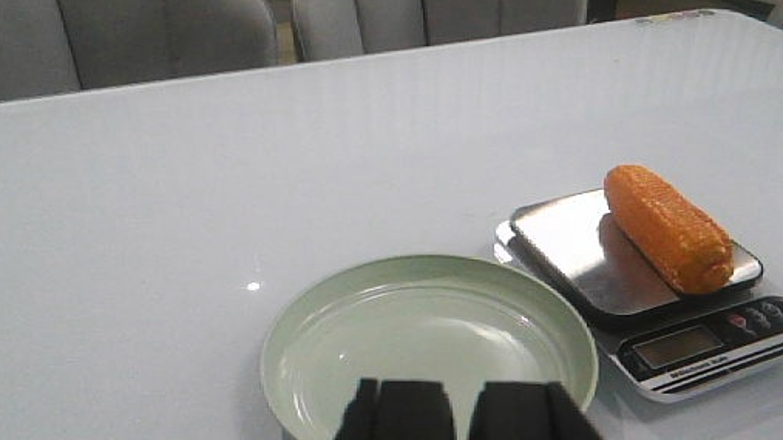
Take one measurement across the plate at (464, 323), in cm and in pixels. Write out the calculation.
Real span ~ 19.5 cm
Edge pixels: (266, 340), (595, 379)
Apparent span = sqrt((595 - 266)**2 + (379 - 340)**2) = 331 px
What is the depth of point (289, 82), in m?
0.860
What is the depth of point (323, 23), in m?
1.106
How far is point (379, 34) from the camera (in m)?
1.211
